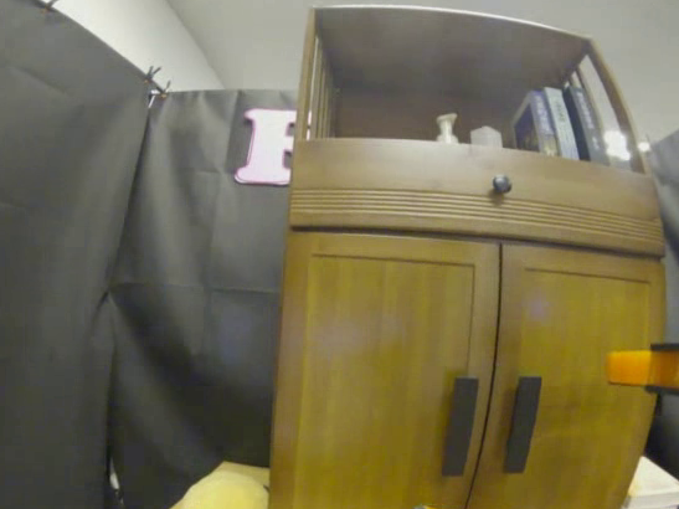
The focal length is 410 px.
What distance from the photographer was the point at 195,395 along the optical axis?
0.965 m

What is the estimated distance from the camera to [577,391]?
421mm

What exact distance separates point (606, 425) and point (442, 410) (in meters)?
0.255

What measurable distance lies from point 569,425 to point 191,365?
91.6cm

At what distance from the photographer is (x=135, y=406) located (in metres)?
0.933

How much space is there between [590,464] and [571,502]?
68 millimetres

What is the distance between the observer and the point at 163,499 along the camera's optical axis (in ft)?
2.898

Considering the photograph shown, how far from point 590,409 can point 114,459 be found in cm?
120.5

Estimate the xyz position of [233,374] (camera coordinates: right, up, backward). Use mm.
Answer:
(-283, -361, -991)

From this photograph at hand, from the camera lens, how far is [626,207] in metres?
0.466

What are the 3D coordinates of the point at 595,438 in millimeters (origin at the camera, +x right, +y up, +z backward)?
(364, -261, -407)

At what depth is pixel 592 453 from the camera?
0.403m

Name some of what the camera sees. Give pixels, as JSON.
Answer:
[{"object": "round knob", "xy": [500, 186]}, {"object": "cabinet", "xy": [464, 279]}]

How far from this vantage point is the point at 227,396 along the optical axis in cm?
97.6

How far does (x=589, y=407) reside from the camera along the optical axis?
41.6 centimetres
